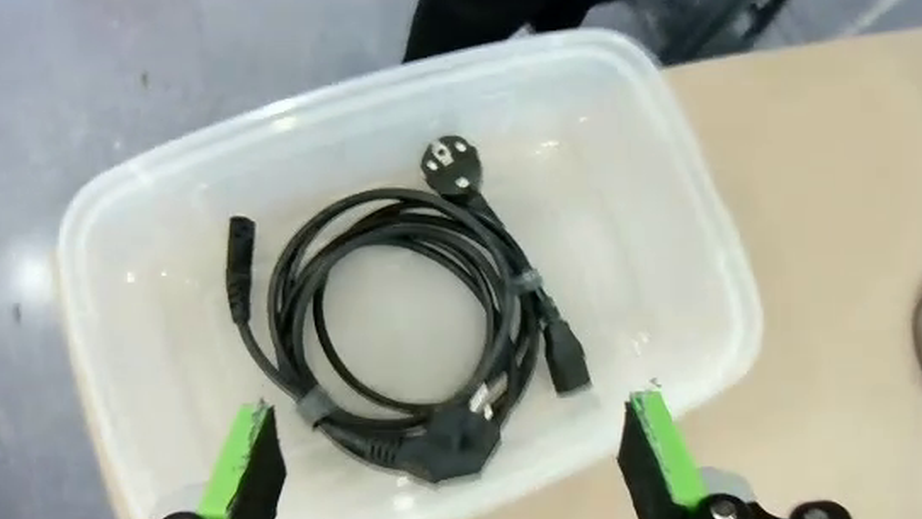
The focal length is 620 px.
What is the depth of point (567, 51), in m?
0.327
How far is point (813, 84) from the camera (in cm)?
48.7
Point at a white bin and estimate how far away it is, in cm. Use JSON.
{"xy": [596, 176], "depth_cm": 40.1}
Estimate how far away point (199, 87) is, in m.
1.306
